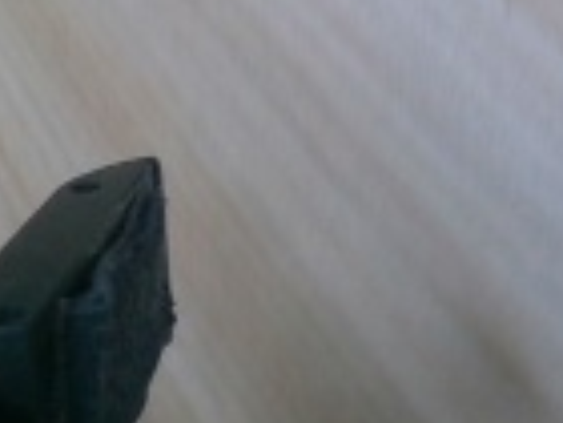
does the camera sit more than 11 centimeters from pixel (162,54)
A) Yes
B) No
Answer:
A) Yes
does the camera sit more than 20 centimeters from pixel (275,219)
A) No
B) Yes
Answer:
A) No
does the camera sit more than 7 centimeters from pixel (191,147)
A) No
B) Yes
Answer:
B) Yes
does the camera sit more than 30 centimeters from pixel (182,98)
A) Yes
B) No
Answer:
B) No
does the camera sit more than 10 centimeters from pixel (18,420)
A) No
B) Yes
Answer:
A) No
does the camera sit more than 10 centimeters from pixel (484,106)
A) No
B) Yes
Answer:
B) Yes
